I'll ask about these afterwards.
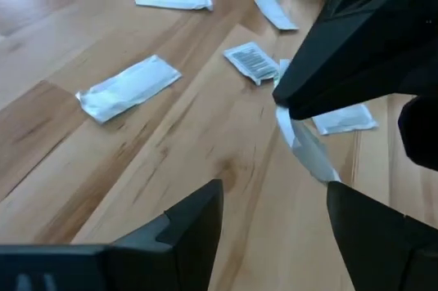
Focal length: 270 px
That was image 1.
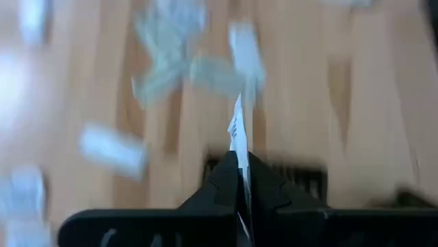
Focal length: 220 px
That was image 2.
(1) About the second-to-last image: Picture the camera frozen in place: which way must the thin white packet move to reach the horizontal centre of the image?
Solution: right
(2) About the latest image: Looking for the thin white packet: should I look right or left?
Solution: left
